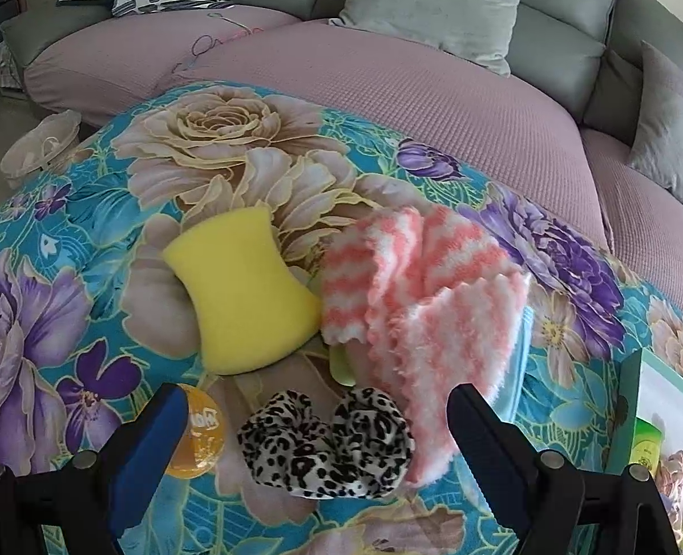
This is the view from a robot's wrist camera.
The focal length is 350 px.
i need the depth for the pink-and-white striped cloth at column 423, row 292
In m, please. 0.172 m
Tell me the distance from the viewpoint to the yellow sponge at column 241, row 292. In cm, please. 19.1 cm
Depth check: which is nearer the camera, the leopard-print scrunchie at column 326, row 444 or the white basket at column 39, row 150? the leopard-print scrunchie
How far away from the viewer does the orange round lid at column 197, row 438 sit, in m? 0.159 m
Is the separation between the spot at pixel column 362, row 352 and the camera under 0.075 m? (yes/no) no
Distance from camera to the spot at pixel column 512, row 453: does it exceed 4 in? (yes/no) no
